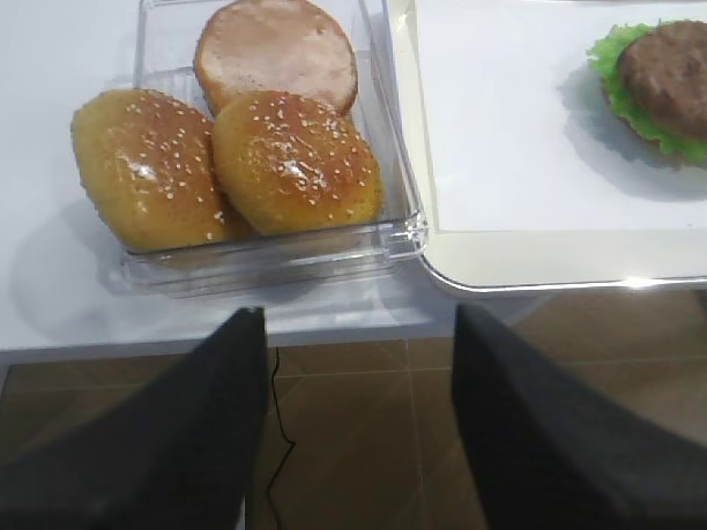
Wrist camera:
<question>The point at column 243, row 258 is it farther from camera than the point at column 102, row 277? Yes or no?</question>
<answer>No</answer>
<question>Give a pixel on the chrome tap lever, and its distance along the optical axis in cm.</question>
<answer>The camera can't see the chrome tap lever from here.</answer>
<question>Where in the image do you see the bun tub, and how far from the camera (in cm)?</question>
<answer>column 399, row 207, 27 centimetres</answer>
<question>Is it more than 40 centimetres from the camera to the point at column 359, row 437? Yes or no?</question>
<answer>Yes</answer>
